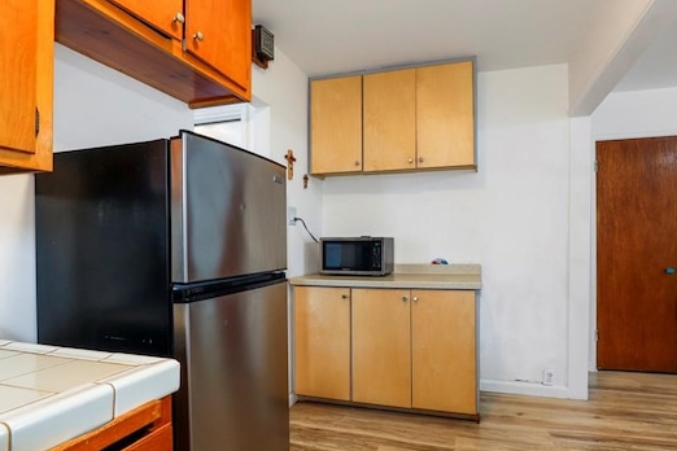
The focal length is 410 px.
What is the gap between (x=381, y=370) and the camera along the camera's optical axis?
259 cm

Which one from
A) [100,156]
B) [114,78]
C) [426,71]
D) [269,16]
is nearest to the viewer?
[100,156]

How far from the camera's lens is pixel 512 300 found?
2.97 metres

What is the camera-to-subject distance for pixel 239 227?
1218 millimetres

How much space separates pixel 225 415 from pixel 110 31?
111cm

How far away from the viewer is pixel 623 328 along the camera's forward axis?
135 inches

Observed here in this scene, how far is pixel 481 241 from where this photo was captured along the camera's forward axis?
9.97 feet

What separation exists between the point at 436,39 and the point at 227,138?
1483mm

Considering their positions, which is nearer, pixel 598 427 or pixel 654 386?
pixel 598 427

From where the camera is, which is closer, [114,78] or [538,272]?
[114,78]

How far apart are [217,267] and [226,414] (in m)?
0.40

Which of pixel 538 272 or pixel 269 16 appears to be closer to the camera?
pixel 269 16

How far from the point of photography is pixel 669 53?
2.71 metres

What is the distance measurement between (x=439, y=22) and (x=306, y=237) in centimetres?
164

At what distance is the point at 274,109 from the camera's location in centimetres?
261

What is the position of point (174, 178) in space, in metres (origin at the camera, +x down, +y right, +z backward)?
(-0.11, -0.39, -1.00)

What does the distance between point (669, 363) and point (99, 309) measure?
420 centimetres

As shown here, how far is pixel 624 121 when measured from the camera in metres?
3.44

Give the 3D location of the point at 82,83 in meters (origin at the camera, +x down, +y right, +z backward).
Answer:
(-0.46, -0.84, -1.37)

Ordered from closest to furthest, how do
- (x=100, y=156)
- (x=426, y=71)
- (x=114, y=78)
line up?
1. (x=100, y=156)
2. (x=114, y=78)
3. (x=426, y=71)

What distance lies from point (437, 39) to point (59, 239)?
2312mm

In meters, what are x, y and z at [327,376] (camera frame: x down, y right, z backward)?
(1.01, -0.07, -2.70)

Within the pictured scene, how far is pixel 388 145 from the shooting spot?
2888mm
